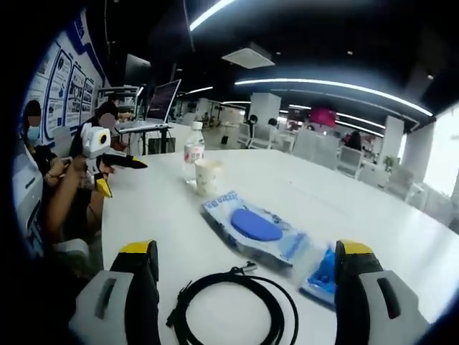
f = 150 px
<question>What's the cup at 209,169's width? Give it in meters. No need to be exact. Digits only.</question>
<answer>0.06</answer>
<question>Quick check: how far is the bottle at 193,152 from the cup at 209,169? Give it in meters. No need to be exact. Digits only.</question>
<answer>0.08</answer>
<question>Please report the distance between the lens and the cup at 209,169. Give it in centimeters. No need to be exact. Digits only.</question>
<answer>35</answer>
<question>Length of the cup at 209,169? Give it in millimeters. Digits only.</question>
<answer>91</answer>
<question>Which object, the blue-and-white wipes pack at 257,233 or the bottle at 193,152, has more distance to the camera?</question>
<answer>bottle</answer>
